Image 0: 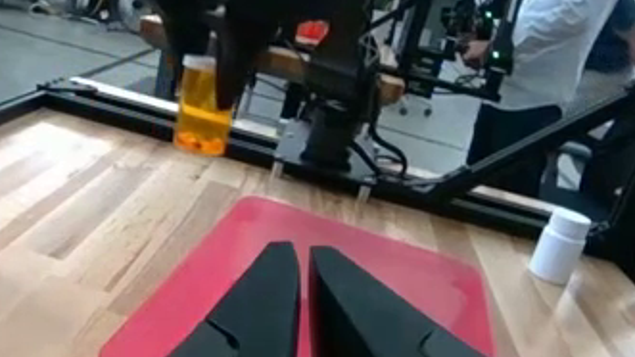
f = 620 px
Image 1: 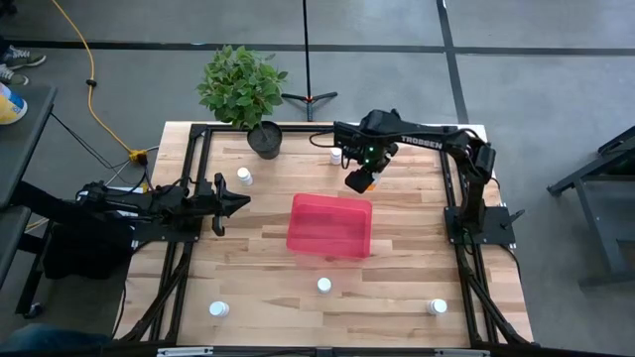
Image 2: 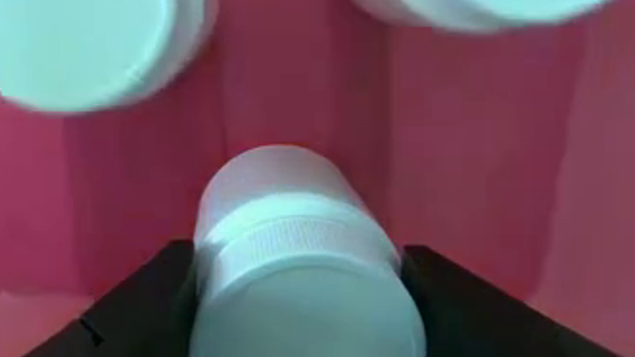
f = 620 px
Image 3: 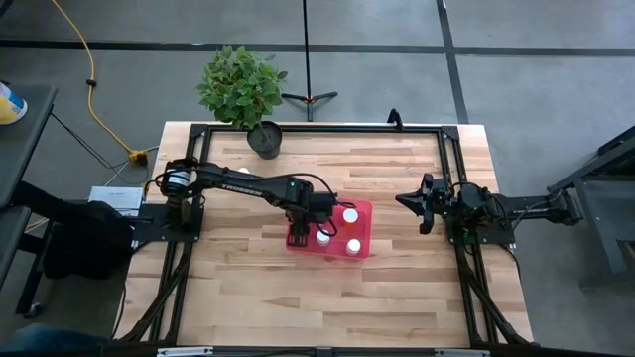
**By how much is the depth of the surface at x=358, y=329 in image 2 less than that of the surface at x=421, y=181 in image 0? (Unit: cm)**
68.3 cm

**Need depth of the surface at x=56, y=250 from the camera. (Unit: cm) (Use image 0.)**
about 45.8 cm

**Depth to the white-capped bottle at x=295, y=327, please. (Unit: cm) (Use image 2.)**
about 9.4 cm

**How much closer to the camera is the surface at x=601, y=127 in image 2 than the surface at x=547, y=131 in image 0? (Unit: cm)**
56.6 cm

